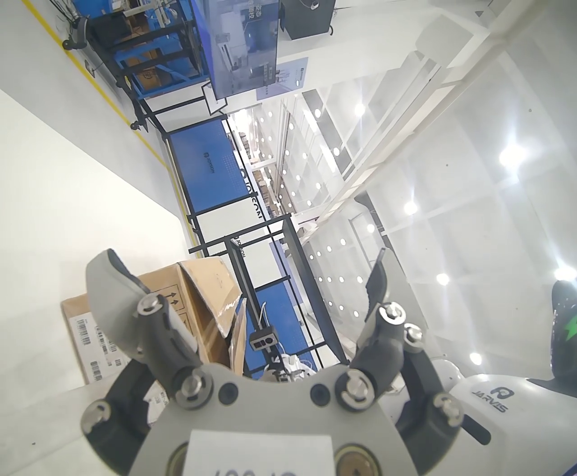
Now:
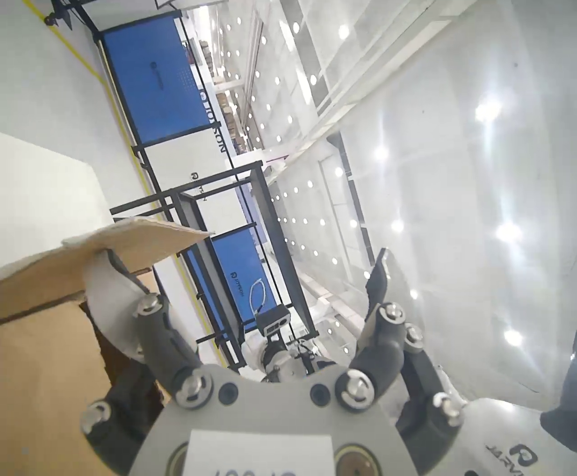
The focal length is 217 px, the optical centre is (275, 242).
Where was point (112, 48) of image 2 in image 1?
[175, 144]
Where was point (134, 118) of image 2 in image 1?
[190, 194]
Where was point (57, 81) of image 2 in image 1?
[139, 168]
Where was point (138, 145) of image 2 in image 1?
[191, 214]
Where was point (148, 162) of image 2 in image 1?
[198, 227]
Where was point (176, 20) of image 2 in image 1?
[223, 121]
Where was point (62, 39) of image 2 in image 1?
[141, 139]
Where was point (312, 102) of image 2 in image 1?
[337, 170]
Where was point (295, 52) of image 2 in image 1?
[318, 132]
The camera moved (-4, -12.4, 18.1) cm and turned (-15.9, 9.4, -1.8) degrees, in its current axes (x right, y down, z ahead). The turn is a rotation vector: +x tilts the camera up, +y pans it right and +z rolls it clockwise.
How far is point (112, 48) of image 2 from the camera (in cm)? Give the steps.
In image 1: (175, 144)
Lens distortion: too large to triangulate
Depth ≈ 235.7 cm
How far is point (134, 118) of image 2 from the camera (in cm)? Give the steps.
In image 1: (190, 194)
Lens distortion: too large to triangulate
Depth ≈ 258.4 cm
